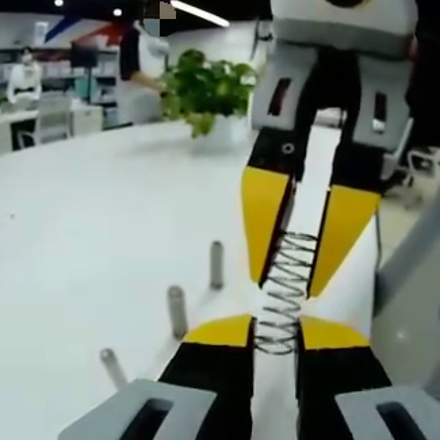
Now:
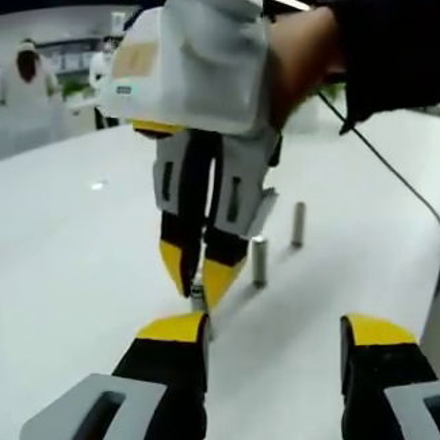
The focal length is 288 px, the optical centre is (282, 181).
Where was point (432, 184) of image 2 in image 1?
hidden
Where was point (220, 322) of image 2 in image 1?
hidden
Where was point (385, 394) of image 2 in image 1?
on the gripper
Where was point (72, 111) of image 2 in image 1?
out of view
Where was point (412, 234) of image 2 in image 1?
hidden
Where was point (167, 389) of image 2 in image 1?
on the gripper
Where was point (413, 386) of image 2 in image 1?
on the gripper
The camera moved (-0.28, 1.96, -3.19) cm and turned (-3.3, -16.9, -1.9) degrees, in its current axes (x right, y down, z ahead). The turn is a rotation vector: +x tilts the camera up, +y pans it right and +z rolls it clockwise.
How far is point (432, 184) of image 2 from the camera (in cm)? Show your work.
In image 1: hidden, so can't triangulate
Depth by eye ≈ 57.1 cm
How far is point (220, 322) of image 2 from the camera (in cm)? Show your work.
In image 1: hidden, so can't triangulate
Depth by eye ≈ 23.4 cm
